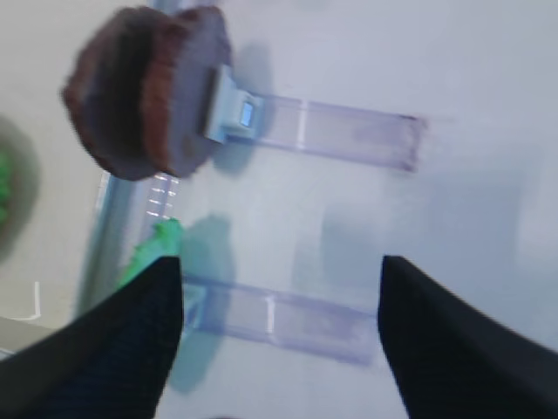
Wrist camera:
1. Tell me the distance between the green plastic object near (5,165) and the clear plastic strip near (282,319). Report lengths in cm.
21.4 cm
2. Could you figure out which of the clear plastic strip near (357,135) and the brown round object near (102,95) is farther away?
the clear plastic strip
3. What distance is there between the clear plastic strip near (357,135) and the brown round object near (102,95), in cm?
14.7 cm
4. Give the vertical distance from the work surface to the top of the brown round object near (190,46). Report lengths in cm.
9.5 cm
